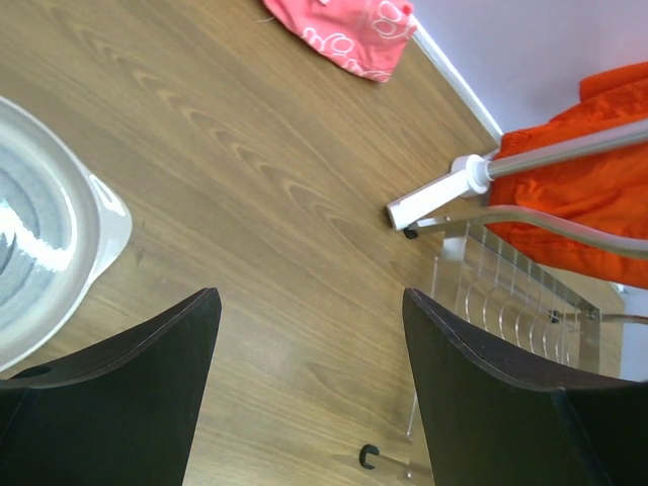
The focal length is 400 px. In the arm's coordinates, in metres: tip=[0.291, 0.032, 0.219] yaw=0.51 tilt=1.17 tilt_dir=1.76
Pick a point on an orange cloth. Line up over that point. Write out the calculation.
Orange cloth: pixel (597, 191)
Spot straight below the gripper: (163, 310)
Offset right in the picture ≈ 0.420 m
Offset up in the picture ≈ 0.137 m
Picture right, in the arm's axes = (cos(yaw), sin(yaw)) = (cos(0.51), sin(0.51)) = (0.873, 0.488)
Picture up, in the arm's axes = (-sin(yaw), cos(yaw)) = (-0.488, 0.873)
Move = offset right × picture right + offset up × picture up = 0.420 × (0.873, 0.488) + 0.137 × (-0.488, 0.873) = (0.300, 0.325) m
New position = tip + move = (0.291, 0.032) + (0.300, 0.325) = (0.591, 0.357) m
Length of the move = √(0.300² + 0.325²) = 0.442 m
Lined up to begin with (within 0.02 m)? 0.442 ≥ 0.02, so no
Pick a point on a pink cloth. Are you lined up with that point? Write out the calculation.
Pink cloth: pixel (362, 35)
Spot straight below the gripper: (163, 310)
Offset right in the picture ≈ 0.169 m
Offset up in the picture ≈ 0.293 m
Picture right, in the arm's axes = (cos(yaw), sin(yaw)) = (cos(0.51), sin(0.51)) = (0.873, 0.488)
Picture up, in the arm's axes = (-sin(yaw), cos(yaw)) = (-0.488, 0.873)
Move = offset right × picture right + offset up × picture up = 0.169 × (0.873, 0.488) + 0.293 × (-0.488, 0.873) = (0.005, 0.338) m
New position = tip + move = (0.291, 0.032) + (0.005, 0.338) = (0.296, 0.370) m
Length of the move = √(0.005² + 0.338²) = 0.338 m
Lined up (within 0.02 m)? 0.338 ≥ 0.02, so no
